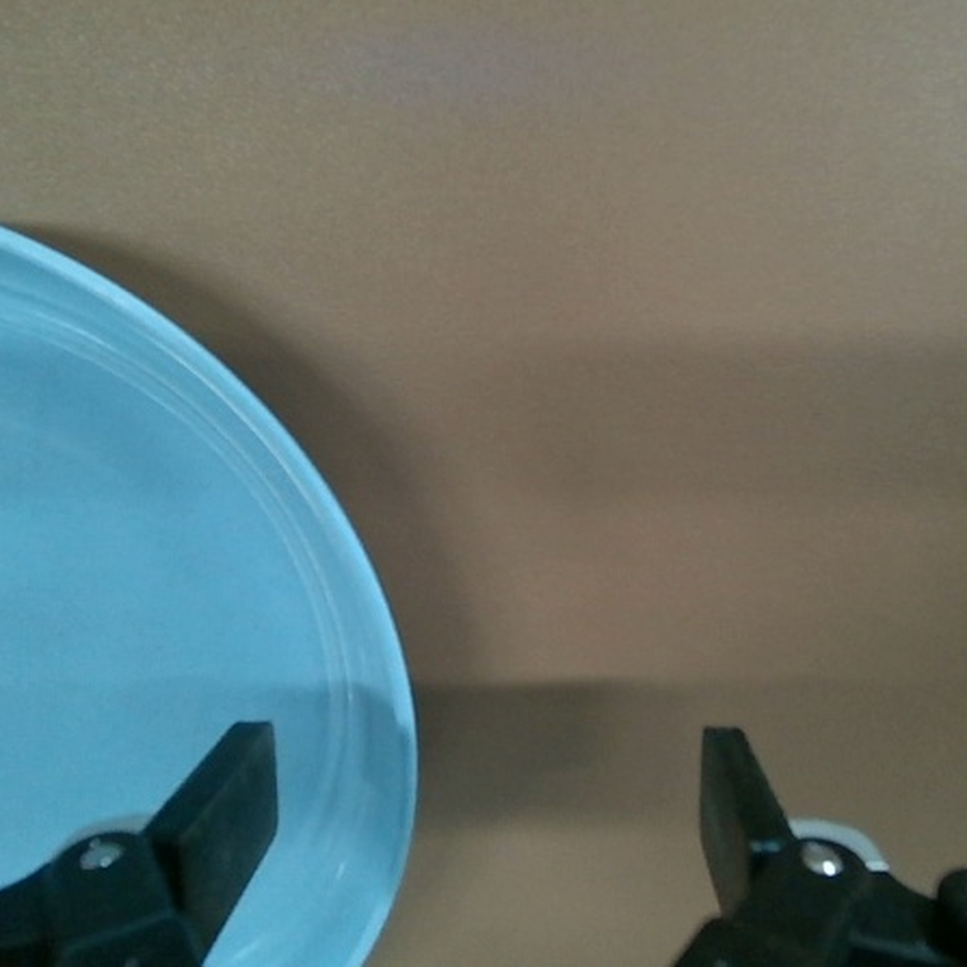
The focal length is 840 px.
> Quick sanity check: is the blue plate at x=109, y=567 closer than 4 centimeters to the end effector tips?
no
